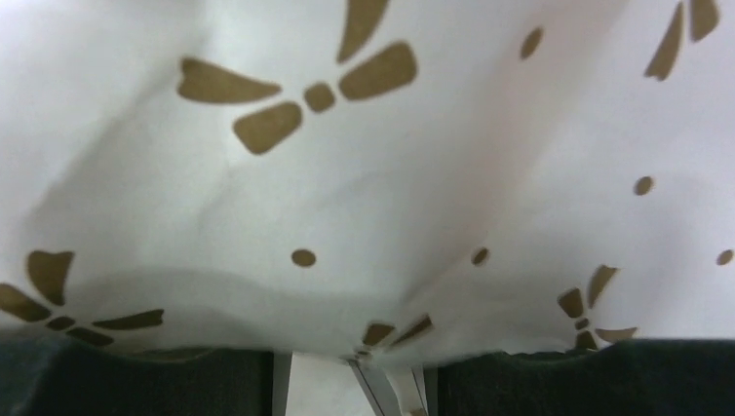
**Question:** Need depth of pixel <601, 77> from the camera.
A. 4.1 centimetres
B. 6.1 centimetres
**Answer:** B.

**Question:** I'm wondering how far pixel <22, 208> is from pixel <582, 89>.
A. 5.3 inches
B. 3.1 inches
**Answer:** B.

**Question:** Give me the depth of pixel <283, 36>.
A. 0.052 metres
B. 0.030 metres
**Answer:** A.

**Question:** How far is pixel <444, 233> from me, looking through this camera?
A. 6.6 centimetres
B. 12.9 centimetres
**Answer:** A.

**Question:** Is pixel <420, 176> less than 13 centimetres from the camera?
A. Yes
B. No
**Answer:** A.

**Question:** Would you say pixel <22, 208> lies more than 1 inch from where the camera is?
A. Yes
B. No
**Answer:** A.

